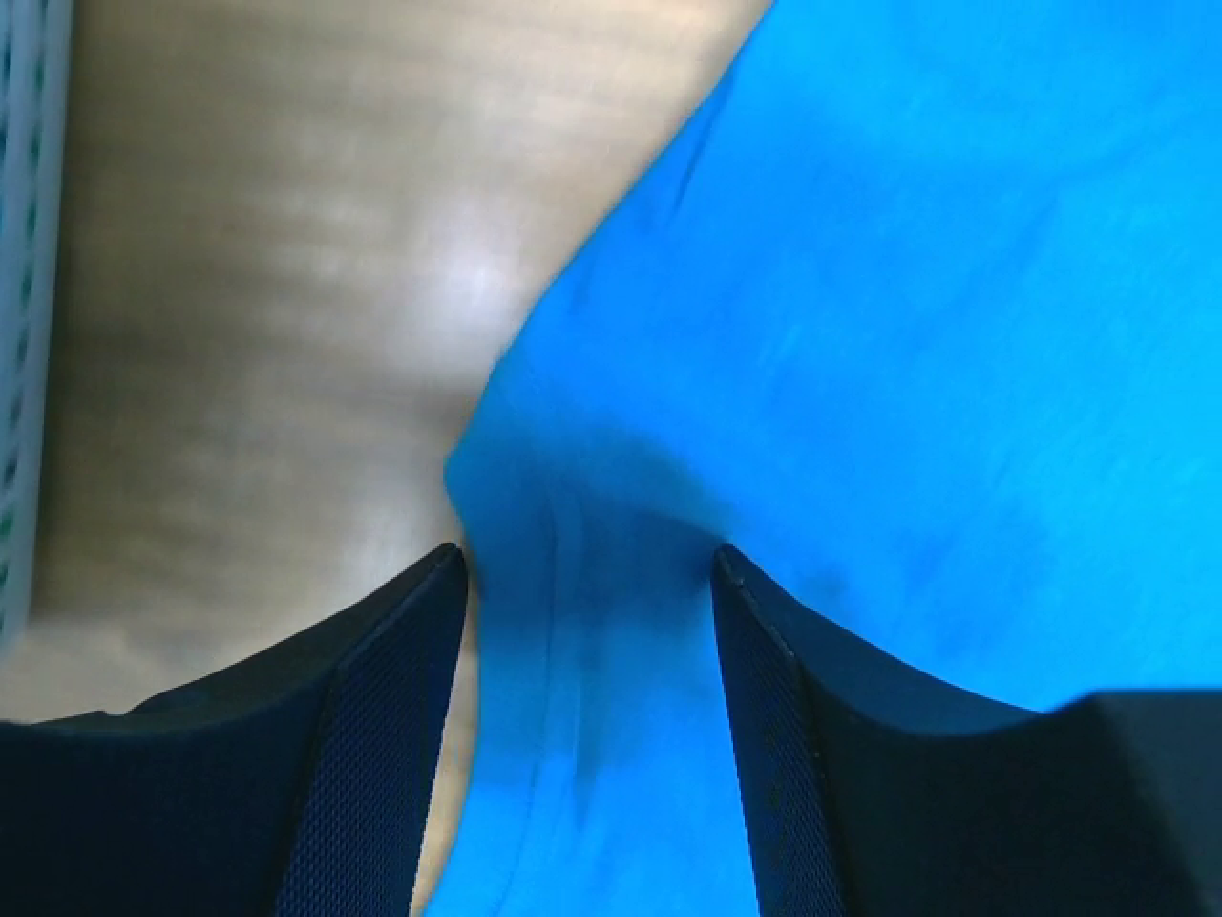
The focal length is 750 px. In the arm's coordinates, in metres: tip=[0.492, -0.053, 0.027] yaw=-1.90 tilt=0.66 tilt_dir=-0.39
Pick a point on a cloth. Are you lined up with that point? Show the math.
Cloth: pixel (888, 342)
Where the gripper would land, going straight down: (583, 553)
Error right in the picture ~ 0.059 m
Error up in the picture ~ 0.043 m
Picture right, in the arm's axes = (cos(yaw), sin(yaw)) = (cos(-1.90), sin(-1.90)) = (-0.323, -0.946)
Picture up, in the arm's axes = (-sin(yaw), cos(yaw)) = (0.946, -0.323)
Move = error right * picture right + error up * picture up = 0.059 * (-0.323, -0.946) + 0.043 * (0.946, -0.323) = (0.022, -0.070) m
New position = tip + move = (0.492, -0.053) + (0.022, -0.070) = (0.514, -0.123) m
Length of the move = sqrt(0.022**2 + (-0.070)**2) = 0.073 m
Lined up (within 0.02 m)? 0.073 >= 0.02, so no
